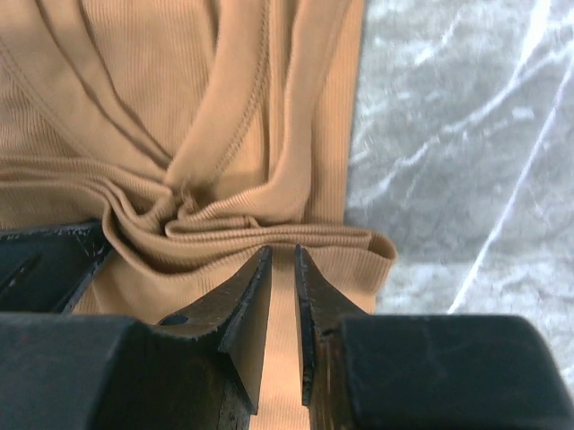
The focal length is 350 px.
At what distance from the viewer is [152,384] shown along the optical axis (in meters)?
0.040

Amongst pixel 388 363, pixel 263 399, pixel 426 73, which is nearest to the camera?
pixel 388 363

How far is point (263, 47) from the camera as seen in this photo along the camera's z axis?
146mm

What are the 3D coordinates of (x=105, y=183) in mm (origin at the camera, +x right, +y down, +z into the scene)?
(-87, -14, 161)

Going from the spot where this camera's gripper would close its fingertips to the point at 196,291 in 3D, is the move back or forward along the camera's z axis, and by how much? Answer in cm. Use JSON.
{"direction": "forward", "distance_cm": 2.3}

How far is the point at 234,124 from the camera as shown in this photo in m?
0.153

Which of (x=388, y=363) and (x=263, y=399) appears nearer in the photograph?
(x=388, y=363)

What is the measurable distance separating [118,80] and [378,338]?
0.167 metres

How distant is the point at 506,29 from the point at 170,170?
0.504 ft

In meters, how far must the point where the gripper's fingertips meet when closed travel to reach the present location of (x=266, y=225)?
0.018

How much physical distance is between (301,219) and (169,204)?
60 millimetres

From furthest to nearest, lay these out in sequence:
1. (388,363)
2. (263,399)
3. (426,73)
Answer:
(263,399) > (426,73) > (388,363)

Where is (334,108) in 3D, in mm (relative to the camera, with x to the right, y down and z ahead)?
(18, -46, 154)

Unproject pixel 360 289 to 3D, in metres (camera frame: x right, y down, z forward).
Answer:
(0.032, 0.037, 0.172)

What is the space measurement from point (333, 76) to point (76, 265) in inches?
5.48

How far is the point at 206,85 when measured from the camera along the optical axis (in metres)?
0.153

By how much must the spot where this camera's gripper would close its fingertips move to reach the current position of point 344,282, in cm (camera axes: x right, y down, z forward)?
(3.0, 1.5, 2.1)

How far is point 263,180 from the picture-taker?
16.1cm

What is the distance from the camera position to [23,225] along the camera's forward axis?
17.1cm

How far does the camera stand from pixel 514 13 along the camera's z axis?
0.464ft

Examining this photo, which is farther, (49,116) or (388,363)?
(49,116)

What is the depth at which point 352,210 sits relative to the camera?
0.172m

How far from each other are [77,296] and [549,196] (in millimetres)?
217

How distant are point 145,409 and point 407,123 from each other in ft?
0.494

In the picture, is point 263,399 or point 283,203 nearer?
point 283,203

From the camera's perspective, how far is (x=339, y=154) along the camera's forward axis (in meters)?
0.160

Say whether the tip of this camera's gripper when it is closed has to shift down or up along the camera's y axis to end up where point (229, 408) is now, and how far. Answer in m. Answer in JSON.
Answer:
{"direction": "down", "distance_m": 0.021}
